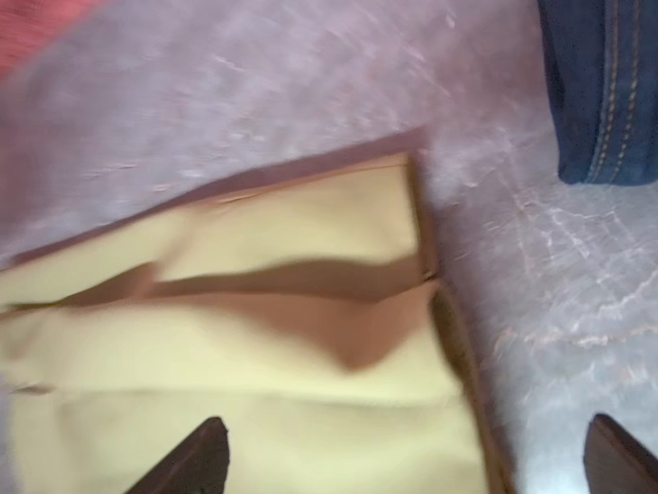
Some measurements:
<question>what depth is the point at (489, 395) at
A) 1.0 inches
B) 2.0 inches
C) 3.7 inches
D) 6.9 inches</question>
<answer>D</answer>
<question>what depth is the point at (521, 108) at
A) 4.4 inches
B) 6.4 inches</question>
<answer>B</answer>
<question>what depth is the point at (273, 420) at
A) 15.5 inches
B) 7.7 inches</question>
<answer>B</answer>
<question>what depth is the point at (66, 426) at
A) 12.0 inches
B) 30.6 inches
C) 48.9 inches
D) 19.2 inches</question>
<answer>A</answer>
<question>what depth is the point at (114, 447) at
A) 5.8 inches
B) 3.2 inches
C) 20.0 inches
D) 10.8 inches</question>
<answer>D</answer>
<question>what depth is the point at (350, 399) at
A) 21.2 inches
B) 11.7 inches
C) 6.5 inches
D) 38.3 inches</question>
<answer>C</answer>
